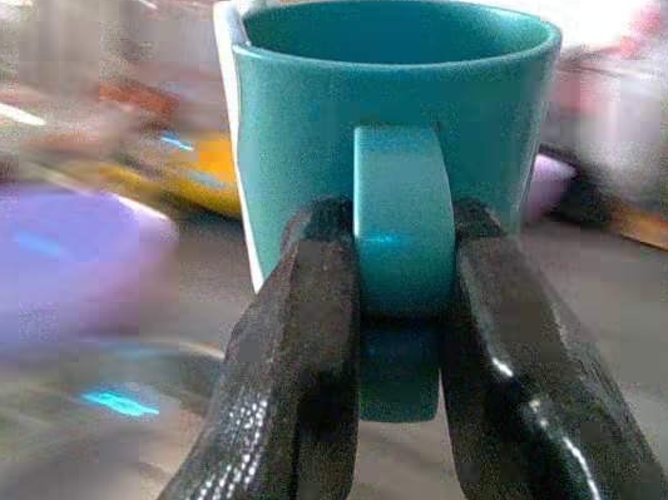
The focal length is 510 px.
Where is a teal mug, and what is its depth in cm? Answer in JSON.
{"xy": [402, 107], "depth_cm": 9.0}
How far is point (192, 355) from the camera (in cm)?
23.0
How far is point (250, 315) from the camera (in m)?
0.06
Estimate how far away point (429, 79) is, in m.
0.09
